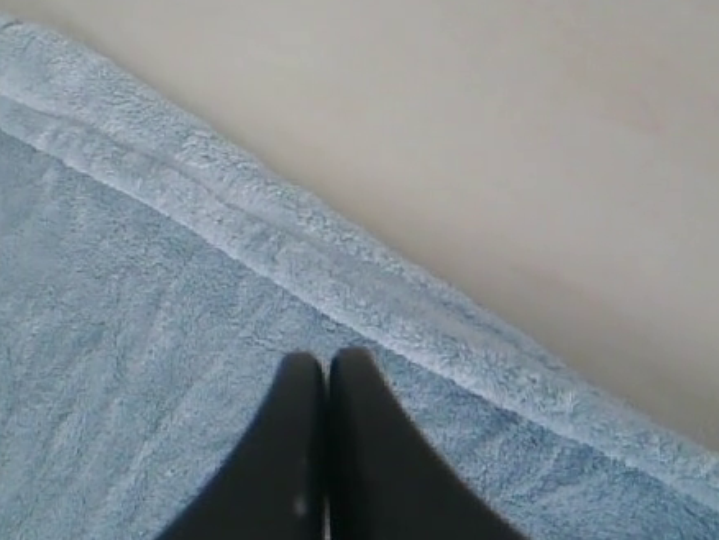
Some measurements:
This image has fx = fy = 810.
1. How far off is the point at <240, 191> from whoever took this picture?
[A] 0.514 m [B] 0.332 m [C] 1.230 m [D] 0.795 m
[B] 0.332 m
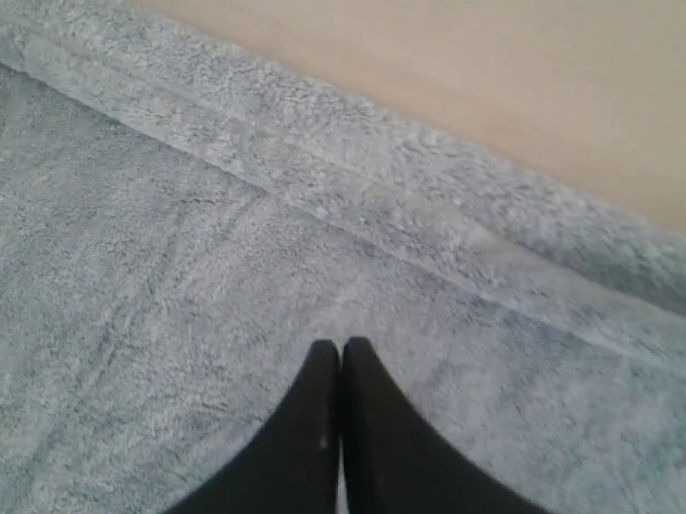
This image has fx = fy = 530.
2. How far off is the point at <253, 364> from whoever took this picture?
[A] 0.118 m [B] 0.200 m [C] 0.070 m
[B] 0.200 m
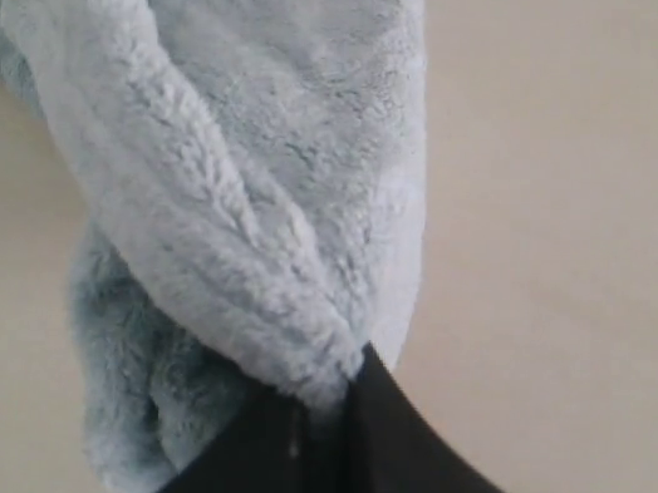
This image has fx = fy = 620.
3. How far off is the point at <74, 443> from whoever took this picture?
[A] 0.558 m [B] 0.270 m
[B] 0.270 m
